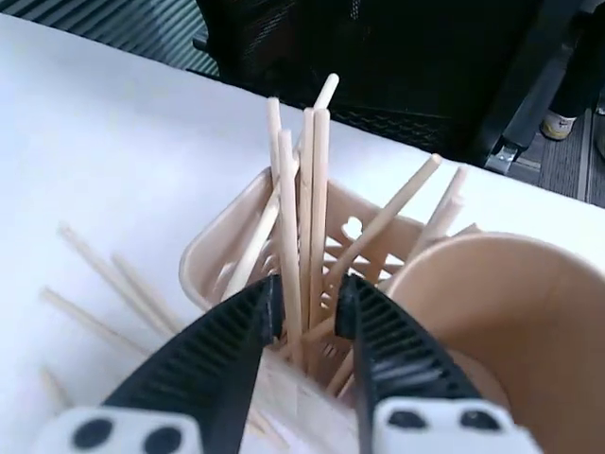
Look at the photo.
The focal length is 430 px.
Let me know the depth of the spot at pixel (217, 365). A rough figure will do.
Approximately 4 in.

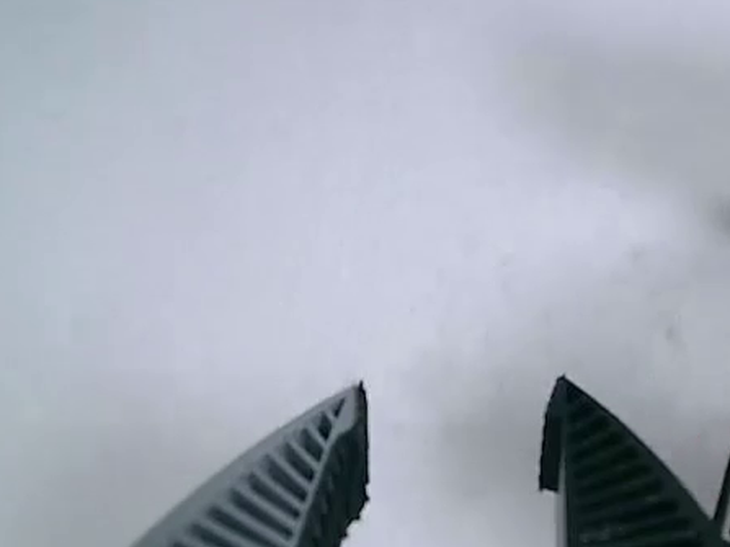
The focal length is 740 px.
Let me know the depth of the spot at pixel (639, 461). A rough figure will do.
Approximately 4 in.

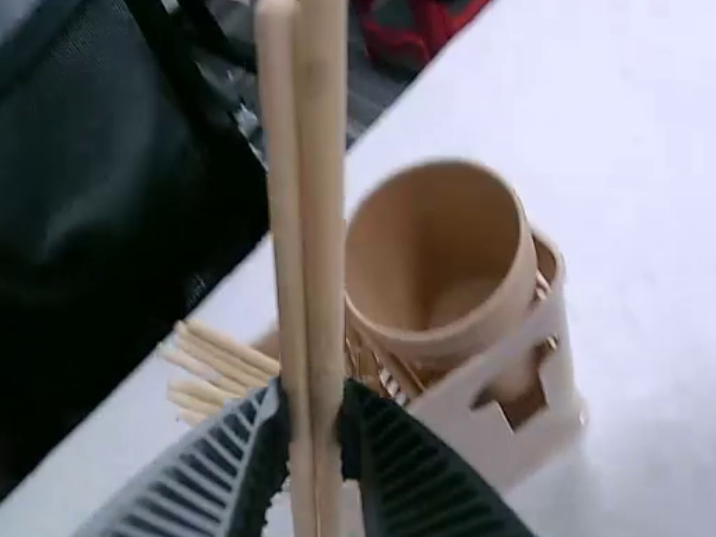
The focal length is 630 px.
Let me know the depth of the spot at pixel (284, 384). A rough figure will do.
Approximately 5 in.

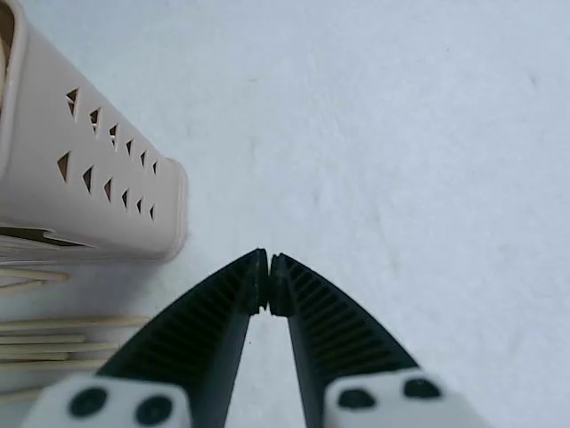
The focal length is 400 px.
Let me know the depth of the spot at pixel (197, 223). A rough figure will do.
Approximately 11 in.

